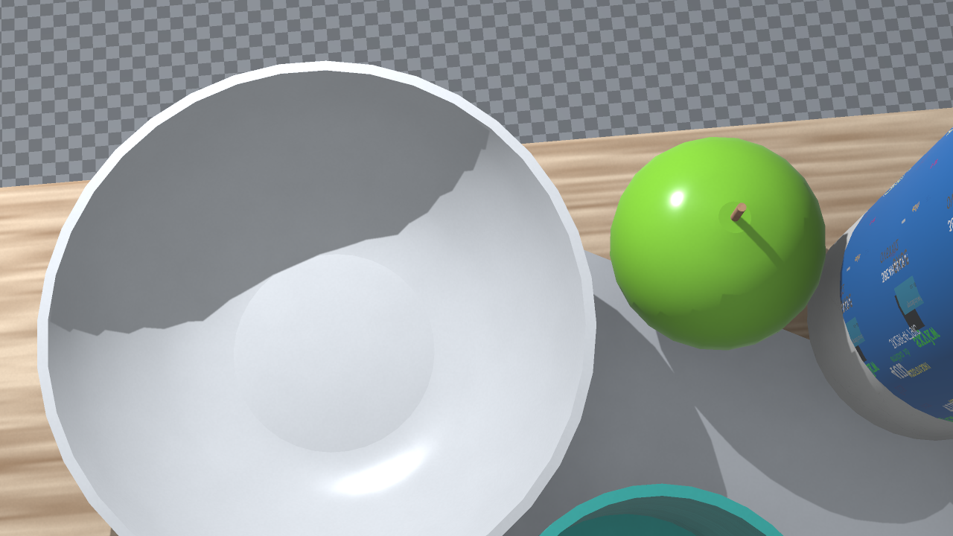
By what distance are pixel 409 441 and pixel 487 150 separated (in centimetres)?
9.3

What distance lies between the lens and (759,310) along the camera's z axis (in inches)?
14.96

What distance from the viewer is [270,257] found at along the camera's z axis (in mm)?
429

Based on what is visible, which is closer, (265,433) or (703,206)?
(703,206)

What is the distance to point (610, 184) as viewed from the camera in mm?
441

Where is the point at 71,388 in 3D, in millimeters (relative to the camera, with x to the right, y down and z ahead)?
(-116, 34, 382)

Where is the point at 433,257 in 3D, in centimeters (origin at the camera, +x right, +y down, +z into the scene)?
(-1.4, -0.3, 42.7)

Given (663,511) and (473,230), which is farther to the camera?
(473,230)

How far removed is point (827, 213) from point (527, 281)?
0.107 m

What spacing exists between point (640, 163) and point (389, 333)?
101mm

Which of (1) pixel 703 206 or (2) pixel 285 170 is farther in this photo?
(2) pixel 285 170

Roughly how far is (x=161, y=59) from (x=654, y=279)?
3.709ft

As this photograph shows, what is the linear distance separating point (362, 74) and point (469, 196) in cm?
5.1

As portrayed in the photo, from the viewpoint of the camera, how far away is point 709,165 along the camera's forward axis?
383 millimetres

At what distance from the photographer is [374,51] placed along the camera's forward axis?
1.424 m

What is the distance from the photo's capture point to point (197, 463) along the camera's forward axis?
405 millimetres

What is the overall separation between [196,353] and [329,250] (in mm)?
53

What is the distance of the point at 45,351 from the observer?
1.230ft

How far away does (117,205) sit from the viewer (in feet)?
1.302

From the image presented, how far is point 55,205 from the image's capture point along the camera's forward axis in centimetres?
44.0

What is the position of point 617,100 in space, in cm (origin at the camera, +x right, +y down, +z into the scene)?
(14.9, -17.7, 141.1)
